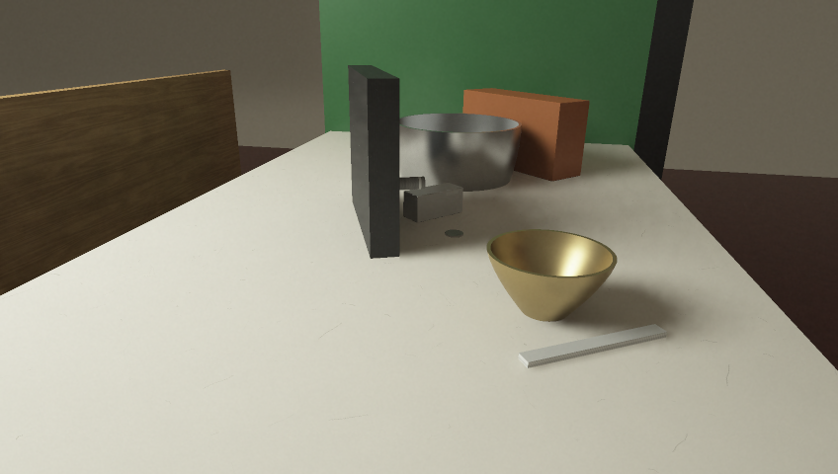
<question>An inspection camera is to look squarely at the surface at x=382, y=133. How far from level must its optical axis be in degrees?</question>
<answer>0 degrees</answer>
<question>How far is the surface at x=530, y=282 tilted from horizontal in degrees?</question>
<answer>68 degrees</answer>
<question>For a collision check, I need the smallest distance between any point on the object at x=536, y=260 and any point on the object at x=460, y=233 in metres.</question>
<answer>0.134 m</answer>
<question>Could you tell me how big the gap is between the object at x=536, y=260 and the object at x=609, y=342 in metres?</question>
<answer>0.026 m</answer>
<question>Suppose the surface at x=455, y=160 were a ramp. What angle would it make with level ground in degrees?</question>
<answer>84 degrees</answer>
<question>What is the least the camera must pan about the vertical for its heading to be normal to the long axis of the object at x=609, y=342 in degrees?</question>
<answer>21 degrees</answer>
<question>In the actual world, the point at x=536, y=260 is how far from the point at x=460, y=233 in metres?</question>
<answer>0.149 m</answer>
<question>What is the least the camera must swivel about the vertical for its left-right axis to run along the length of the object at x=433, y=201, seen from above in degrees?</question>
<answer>37 degrees</answer>
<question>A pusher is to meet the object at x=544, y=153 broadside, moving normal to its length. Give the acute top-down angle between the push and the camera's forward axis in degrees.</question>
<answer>54 degrees</answer>
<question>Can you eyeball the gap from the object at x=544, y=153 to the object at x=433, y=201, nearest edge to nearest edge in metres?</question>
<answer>0.215 m</answer>
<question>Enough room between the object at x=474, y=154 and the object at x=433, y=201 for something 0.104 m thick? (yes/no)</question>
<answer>no</answer>
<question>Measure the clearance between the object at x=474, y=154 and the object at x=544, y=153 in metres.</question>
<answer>0.010 m</answer>
